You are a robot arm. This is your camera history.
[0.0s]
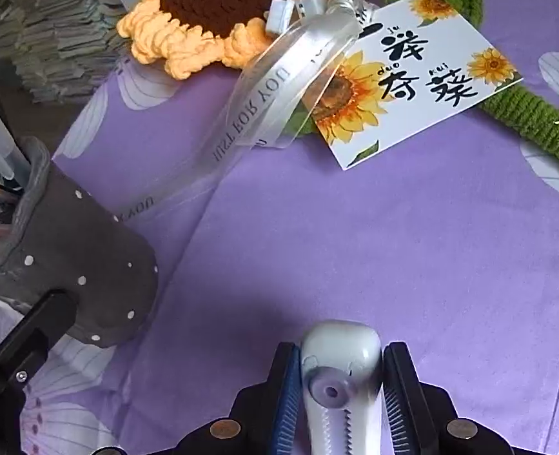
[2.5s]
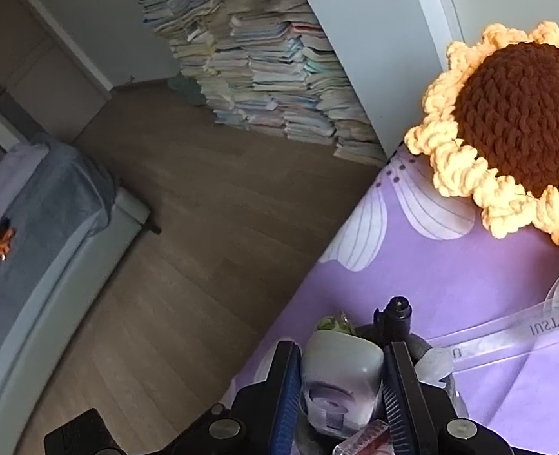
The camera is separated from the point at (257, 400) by 0.092 meters.
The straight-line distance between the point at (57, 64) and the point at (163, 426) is 3.426 meters.
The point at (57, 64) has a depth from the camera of 3.066 meters.
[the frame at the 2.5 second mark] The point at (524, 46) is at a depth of 0.240 meters.
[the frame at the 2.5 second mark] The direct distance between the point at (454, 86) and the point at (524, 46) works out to 0.072 meters.
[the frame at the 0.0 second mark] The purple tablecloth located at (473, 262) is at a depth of 0.165 meters.
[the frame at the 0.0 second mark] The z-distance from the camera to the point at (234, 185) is 0.223 meters.
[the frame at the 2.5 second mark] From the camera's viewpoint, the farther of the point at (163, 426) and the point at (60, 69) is the point at (60, 69).
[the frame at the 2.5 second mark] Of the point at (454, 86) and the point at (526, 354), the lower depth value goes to the point at (526, 354).
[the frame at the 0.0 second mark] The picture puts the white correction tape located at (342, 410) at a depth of 0.113 meters.
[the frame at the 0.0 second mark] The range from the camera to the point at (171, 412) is 0.174 meters.
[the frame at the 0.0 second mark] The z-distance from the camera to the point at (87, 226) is 0.158 meters.
